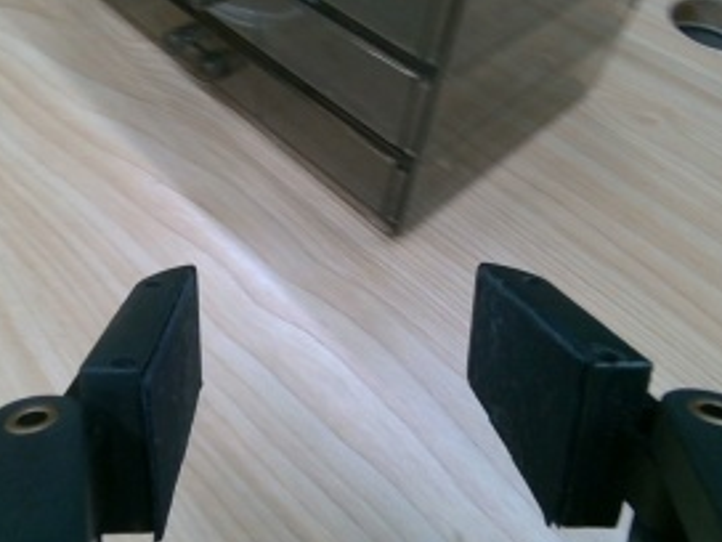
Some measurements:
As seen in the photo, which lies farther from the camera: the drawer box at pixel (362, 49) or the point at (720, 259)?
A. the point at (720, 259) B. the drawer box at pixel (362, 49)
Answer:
A
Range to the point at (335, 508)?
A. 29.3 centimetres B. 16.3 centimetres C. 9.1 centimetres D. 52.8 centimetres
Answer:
B
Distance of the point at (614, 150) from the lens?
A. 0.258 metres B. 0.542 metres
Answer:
A
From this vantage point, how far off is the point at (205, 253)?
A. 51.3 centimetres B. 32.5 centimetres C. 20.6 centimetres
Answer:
C
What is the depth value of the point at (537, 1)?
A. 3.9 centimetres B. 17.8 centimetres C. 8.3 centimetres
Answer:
B
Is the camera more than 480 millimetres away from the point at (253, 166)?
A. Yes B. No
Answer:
B
